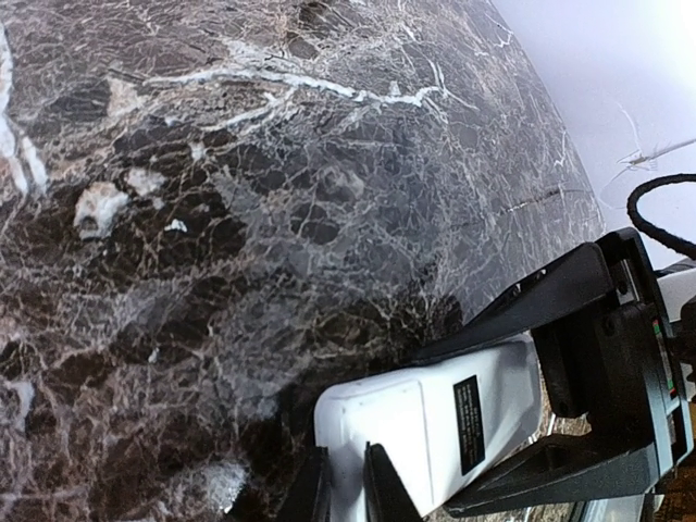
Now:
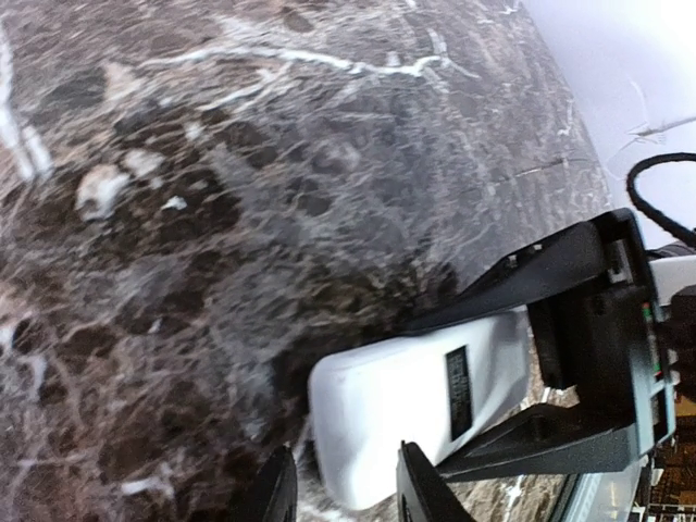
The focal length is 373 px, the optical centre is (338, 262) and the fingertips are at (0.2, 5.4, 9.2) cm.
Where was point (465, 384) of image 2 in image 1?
[475, 415]
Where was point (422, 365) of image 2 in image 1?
[431, 396]
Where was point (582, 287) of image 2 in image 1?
[590, 308]
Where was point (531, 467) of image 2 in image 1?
[547, 496]
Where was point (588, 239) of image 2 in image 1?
[593, 260]
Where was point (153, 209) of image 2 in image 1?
[154, 230]
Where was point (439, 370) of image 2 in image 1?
[449, 401]
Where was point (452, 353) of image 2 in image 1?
[461, 384]
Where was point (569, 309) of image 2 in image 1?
[577, 333]
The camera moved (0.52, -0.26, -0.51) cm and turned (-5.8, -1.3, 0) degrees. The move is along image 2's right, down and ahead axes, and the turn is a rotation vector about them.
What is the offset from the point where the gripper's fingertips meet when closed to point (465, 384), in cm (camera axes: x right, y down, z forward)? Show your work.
In image 1: (475, 415)
Lens distortion: too large to triangulate
Depth by eye ≈ 13.8 cm
Right of the camera ≈ 5.1 cm
Down from the camera ≈ 4.9 cm
From the fingertips = (right, down, depth) - fingertips = (5.1, 4.9, 13.8) - (0.2, 5.4, 9.2) = (4.9, -0.5, 4.6) cm
Between the fingers? no
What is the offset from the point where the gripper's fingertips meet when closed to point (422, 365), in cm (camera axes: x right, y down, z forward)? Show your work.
In image 1: (431, 396)
Lens distortion: too large to triangulate
Depth by eye ≈ 12.4 cm
Right of the camera ≈ 2.9 cm
Down from the camera ≈ 3.6 cm
From the fingertips = (right, down, depth) - fingertips = (2.9, 3.6, 12.4) - (0.2, 5.4, 9.2) = (2.7, -1.8, 3.2) cm
Between the fingers? no
